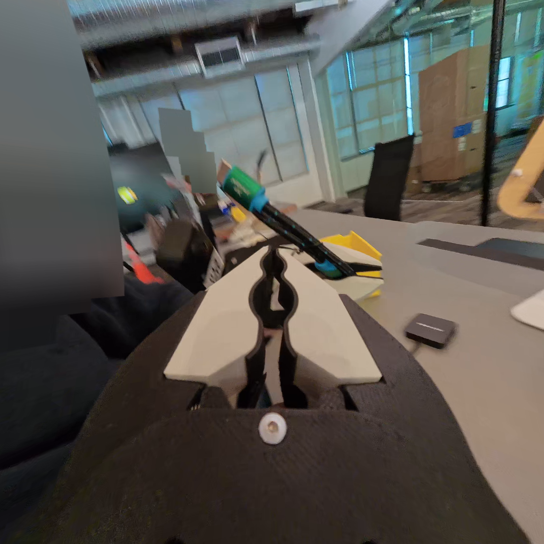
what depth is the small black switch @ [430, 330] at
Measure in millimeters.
377

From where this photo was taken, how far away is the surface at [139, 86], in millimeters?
3519

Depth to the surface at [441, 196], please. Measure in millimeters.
3321

